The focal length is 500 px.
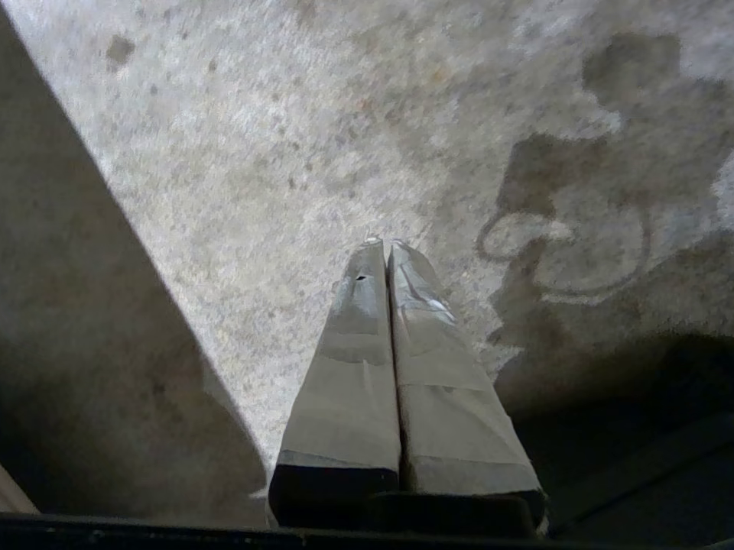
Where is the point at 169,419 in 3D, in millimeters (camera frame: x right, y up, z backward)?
(-218, -159, -530)

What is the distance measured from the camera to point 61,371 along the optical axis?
20.01 inches

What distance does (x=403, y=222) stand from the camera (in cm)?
44.3

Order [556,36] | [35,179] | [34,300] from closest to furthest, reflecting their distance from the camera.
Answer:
[556,36], [35,179], [34,300]

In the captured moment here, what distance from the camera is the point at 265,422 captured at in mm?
530

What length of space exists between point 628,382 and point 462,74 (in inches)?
13.47

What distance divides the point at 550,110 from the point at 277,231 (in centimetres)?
25.0

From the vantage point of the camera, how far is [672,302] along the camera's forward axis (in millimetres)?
474

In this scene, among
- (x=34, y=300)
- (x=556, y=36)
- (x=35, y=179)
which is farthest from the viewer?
(x=34, y=300)

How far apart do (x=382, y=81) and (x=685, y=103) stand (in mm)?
238

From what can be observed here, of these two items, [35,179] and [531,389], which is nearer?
[35,179]

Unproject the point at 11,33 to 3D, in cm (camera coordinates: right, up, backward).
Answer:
(-28.9, 19.7, -38.6)

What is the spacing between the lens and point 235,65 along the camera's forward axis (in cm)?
39.3

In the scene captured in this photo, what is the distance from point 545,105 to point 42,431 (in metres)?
0.616

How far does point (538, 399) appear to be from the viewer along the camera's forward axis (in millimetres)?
516

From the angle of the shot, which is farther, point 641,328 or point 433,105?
point 641,328

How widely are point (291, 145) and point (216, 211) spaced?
0.299 feet

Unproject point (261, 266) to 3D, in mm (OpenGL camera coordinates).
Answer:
(-100, 8, -460)

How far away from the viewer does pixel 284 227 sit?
1.460ft

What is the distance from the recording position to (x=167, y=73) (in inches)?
15.61

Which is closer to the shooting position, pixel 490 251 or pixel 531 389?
pixel 490 251

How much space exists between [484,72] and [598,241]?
0.587 ft

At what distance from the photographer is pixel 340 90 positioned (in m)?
0.400
